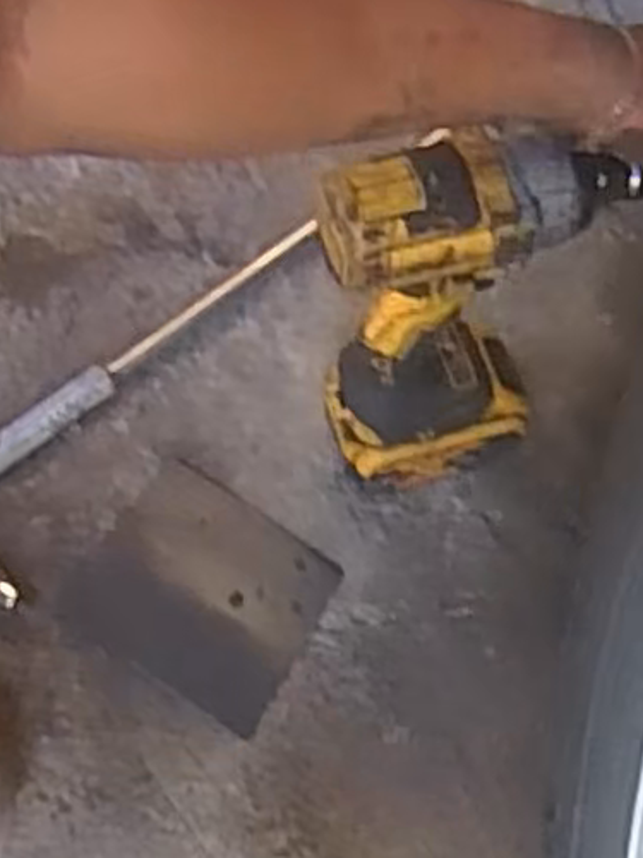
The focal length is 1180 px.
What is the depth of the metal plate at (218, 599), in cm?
69.2
